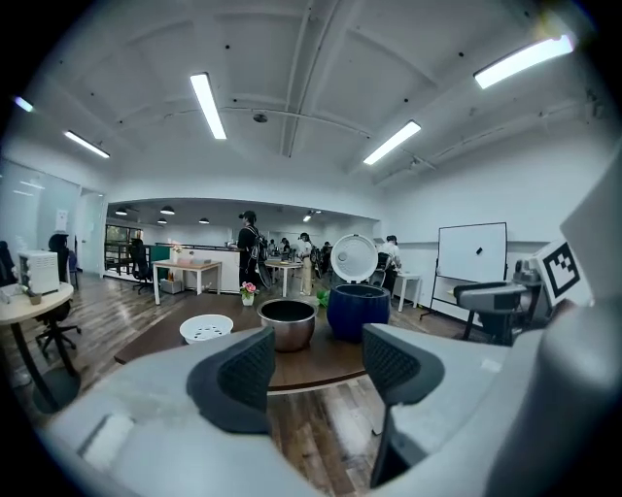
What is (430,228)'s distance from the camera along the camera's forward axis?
2522mm

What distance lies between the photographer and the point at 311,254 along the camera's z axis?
138.12 inches

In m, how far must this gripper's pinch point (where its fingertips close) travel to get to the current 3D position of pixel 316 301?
0.966

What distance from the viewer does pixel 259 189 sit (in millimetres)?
2959

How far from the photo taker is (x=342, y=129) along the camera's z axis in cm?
218.7

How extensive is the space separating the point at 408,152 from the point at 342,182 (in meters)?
1.713

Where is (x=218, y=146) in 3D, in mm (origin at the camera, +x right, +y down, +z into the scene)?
(-2244, -2492, 2514)

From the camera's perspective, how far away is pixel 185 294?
2.360 meters

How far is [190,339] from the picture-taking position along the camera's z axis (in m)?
0.384

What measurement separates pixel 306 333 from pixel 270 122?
3373mm

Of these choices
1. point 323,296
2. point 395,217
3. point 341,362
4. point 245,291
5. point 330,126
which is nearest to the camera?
point 341,362

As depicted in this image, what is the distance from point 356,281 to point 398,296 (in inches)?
132.90

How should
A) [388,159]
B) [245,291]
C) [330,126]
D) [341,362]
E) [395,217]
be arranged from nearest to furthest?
1. [341,362]
2. [245,291]
3. [330,126]
4. [388,159]
5. [395,217]

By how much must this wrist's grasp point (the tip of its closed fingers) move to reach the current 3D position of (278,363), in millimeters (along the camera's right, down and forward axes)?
(-132, 299, 294)

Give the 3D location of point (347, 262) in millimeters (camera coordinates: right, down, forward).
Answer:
(168, 42, 790)

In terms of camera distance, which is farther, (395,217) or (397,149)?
(395,217)

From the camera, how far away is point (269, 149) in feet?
9.474

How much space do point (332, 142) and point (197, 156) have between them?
3.060m

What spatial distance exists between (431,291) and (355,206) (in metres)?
2.653

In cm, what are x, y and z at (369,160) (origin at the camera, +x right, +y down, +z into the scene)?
(93.0, -166.0, 223.0)

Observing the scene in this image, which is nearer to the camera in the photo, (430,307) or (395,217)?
(430,307)

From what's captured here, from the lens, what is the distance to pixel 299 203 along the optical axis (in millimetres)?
3216

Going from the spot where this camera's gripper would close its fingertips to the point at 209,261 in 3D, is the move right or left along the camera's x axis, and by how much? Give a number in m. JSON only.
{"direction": "left", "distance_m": 2.031}

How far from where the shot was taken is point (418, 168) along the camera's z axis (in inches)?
96.67

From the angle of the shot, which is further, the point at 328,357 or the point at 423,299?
the point at 423,299

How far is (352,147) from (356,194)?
1201mm

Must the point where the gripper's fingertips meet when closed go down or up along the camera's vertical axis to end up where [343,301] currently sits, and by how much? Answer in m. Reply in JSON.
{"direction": "down", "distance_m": 0.130}
